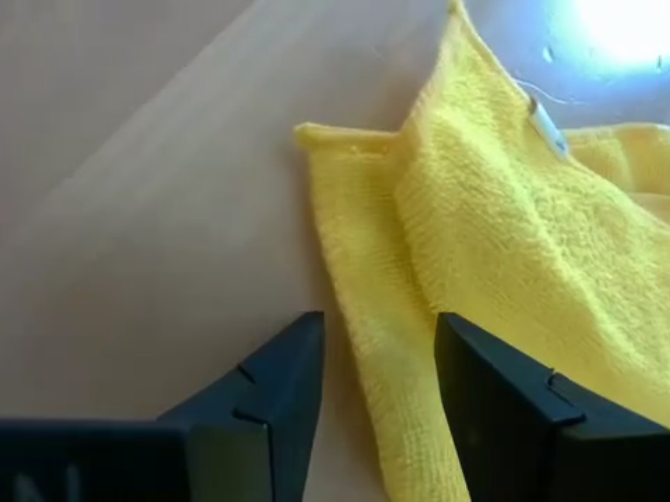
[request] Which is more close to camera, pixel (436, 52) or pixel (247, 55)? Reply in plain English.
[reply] pixel (247, 55)
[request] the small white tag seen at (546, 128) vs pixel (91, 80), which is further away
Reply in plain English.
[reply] I'd go with the small white tag seen at (546, 128).
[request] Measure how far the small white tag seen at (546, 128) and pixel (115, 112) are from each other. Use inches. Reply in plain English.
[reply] Roughly 4.8 in in a straight line.
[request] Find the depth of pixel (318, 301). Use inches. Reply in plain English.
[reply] 4.3 in, roughly.
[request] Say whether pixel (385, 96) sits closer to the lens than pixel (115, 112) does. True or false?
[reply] False.
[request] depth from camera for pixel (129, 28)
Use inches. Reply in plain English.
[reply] I'd say 3.6 in.
